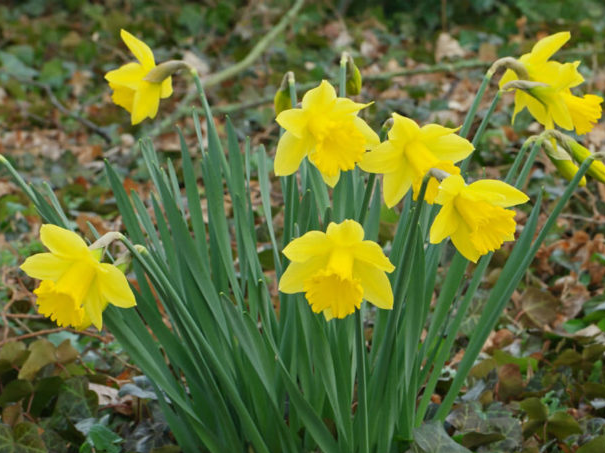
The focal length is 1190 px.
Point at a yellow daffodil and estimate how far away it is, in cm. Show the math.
Position in the image: (414, 157)
Edge pixels: (367, 171), (463, 138)
Apparent size = sqrt((463 - 367)^2 + (171 - 138)^2) = 102 px
Actual size: about 7.7 cm
Distance from the camera = focal length * actual size / apparent size = 1190 * 7.7 / 102 = 89.8 cm
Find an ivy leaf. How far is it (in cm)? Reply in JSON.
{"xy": [441, 452], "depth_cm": 103.9}
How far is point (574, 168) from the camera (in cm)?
97.9
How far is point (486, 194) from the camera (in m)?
0.88
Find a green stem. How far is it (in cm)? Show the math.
Position in the image: (505, 297)
Edge pixels: (435, 417), (591, 155)
Apparent size = sqrt((591 - 435)^2 + (417 - 155)^2) = 305 px
Actual size: about 26.6 cm
Distance from the camera = focal length * actual size / apparent size = 1190 * 26.6 / 305 = 103.8 cm
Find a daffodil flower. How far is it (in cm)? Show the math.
Position in the image: (338, 270)
Edge pixels: (283, 253), (389, 281)
Apparent size = sqrt((389 - 283)^2 + (281 - 253)^2) = 110 px
Actual size: about 8.2 cm
Distance from the camera = focal length * actual size / apparent size = 1190 * 8.2 / 110 = 88.7 cm
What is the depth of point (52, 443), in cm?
114.8
